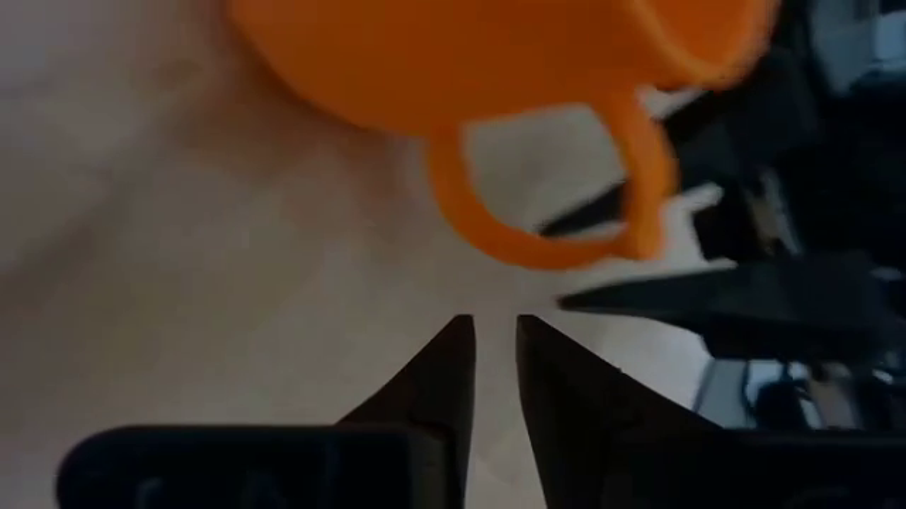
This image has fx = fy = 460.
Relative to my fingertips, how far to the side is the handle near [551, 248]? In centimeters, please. 1.3 cm to the right.
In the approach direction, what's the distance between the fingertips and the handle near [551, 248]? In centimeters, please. About 1.2 cm.
